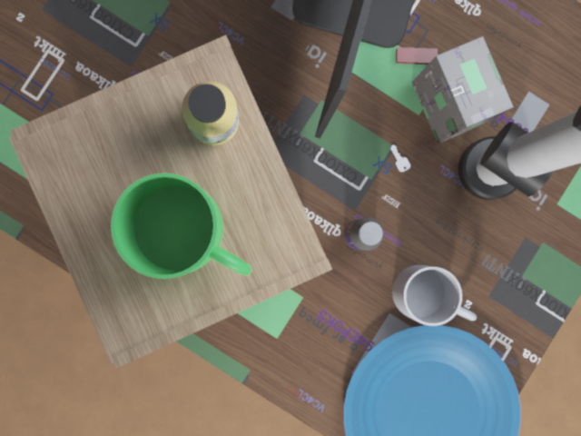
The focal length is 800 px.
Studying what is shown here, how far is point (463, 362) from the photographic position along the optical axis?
1156 millimetres

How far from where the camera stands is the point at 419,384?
115.7 centimetres

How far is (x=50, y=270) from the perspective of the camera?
1818 mm

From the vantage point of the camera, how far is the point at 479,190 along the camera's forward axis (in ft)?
3.73

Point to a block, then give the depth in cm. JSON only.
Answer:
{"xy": [415, 55], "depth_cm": 116.3}

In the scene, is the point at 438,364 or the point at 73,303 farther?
the point at 73,303

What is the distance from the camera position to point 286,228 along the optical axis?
2.409ft

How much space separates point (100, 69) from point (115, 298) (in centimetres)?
53.3

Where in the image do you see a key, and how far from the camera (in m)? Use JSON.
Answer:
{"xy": [400, 160], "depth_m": 1.166}

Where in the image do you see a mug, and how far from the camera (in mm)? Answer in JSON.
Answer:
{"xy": [428, 295], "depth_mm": 1161}

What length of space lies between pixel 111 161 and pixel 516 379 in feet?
2.36

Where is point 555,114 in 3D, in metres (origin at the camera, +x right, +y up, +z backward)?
(0.391, 0.152, -1.180)

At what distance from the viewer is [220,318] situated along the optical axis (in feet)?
2.39

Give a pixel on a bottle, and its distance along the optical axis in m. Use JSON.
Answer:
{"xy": [211, 113], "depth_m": 0.640}

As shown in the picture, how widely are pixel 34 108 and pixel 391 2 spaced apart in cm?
54.1

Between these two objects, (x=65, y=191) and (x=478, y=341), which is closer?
(x=65, y=191)

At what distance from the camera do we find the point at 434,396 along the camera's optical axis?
1.16m

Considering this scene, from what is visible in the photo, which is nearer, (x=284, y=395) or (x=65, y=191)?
(x=65, y=191)

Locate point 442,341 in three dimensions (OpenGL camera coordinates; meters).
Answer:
(0.219, -0.177, -1.148)

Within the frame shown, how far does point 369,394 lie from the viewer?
1.15m

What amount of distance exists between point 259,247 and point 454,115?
1.378 feet
